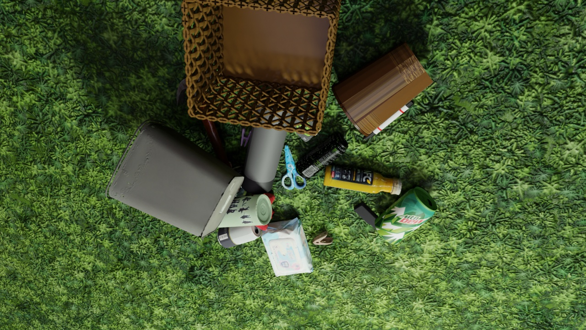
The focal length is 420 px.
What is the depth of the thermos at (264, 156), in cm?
100.2
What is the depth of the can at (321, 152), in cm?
101.2
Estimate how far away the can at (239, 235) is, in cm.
117.7
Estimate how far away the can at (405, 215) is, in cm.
104.9
